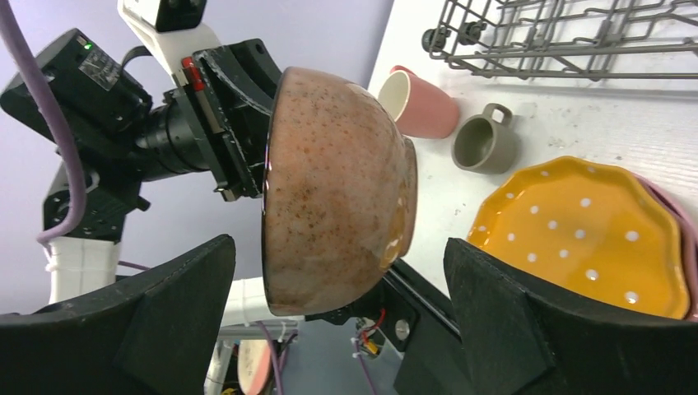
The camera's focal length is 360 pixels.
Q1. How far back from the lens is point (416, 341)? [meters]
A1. about 0.511 m

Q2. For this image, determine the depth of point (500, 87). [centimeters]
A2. about 46.2 cm

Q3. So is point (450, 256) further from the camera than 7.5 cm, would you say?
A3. yes

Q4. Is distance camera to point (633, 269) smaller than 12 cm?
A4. no

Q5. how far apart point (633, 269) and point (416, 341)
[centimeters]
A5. about 31.6 cm

